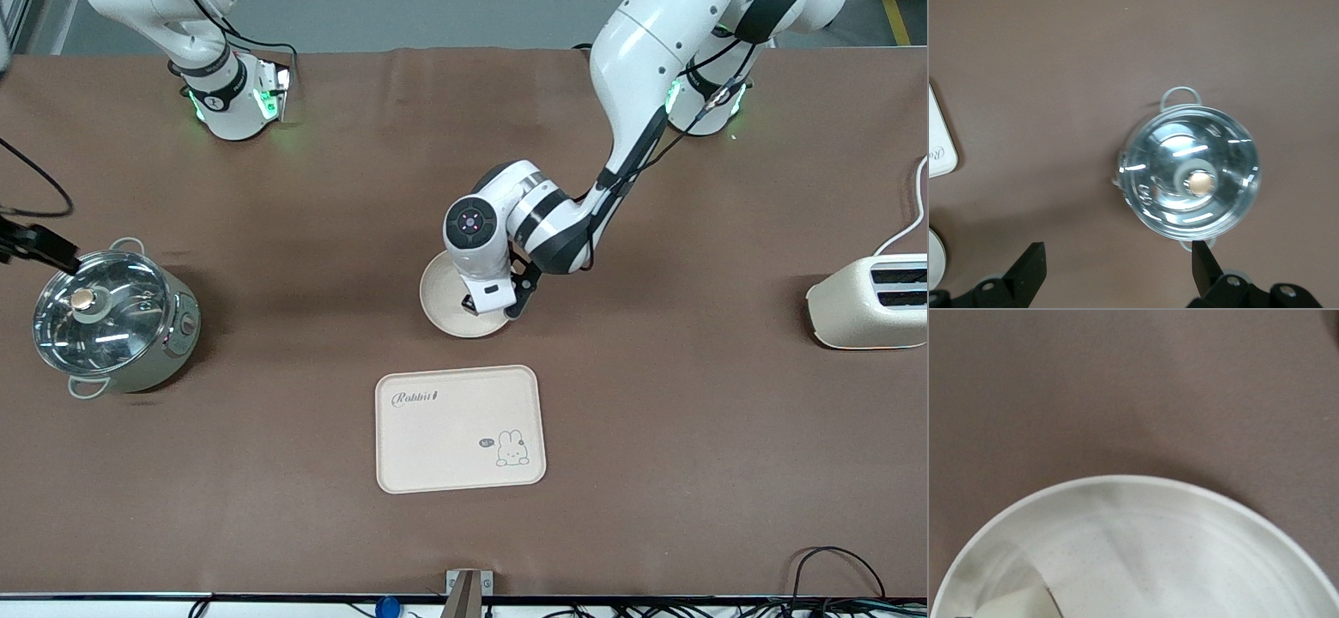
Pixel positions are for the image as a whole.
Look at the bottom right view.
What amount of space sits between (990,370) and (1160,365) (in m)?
0.083

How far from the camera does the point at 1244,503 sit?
18.6 centimetres

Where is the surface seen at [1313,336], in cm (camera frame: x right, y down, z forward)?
(7.4, -5.3, 17.9)

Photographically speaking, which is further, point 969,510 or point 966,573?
point 969,510

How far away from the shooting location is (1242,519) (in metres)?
0.171

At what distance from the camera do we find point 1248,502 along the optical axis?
186 millimetres

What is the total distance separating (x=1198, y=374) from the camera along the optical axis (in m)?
0.185

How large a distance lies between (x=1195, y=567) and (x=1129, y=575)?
3.2 cm

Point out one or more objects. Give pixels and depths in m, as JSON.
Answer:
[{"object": "plate", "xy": [1261, 585], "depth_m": 0.180}]

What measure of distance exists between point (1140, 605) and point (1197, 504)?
0.058 metres

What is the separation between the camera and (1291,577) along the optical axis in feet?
0.563

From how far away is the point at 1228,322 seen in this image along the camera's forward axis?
0.182 metres

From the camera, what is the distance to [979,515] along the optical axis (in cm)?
20.1

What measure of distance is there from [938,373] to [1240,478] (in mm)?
156

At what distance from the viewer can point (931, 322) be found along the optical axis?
196mm

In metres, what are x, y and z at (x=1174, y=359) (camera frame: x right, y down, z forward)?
(0.018, -0.047, 0.185)
